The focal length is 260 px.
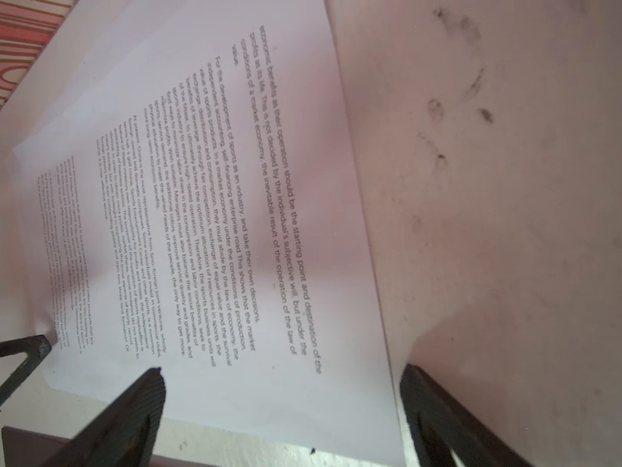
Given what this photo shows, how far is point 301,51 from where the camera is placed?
0.369ft

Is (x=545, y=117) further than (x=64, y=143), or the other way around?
(x=64, y=143)

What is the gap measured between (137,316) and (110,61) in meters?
0.164

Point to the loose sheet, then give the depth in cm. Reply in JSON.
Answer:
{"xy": [204, 201], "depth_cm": 13.6}

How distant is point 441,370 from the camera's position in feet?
0.320

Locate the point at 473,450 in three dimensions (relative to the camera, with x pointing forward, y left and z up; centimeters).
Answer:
(6.6, -3.7, -4.7)

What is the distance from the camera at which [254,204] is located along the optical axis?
124 mm

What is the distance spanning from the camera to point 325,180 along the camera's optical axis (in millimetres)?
110

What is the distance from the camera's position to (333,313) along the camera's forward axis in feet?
0.365

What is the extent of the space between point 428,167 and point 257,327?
9.7 centimetres

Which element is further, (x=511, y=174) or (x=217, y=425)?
(x=217, y=425)

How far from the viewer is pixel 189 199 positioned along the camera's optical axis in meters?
0.140

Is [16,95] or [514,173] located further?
[16,95]

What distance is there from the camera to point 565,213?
0.085 metres

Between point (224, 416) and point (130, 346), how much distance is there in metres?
0.084

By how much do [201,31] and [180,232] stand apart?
0.102 m

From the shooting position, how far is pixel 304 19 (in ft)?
0.366

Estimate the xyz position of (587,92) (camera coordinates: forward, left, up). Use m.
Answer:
(0.082, -0.076, 0.037)
